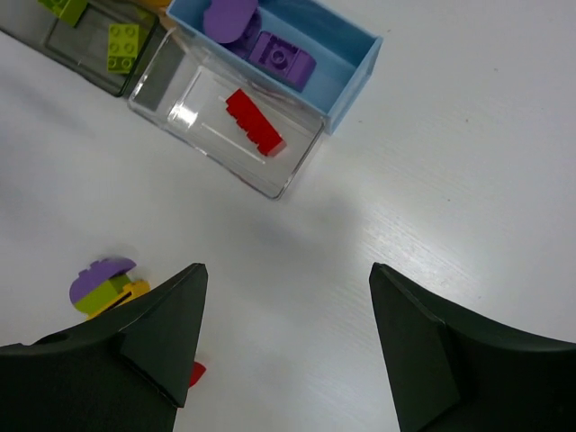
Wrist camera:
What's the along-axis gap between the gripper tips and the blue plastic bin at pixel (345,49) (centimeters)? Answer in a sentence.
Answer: Measured along the approach axis, the fingertips are short of the blue plastic bin at pixel (345,49) by 25.0cm.
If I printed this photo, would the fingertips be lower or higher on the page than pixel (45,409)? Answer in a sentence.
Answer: In the photo, the fingertips appear higher than pixel (45,409).
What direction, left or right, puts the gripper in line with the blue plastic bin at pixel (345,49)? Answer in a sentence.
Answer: Aligning the TCP with the blue plastic bin at pixel (345,49) requires a shift to the right.
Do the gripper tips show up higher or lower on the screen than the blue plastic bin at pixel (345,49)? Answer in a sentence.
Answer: The gripper tips are lower in the frame.
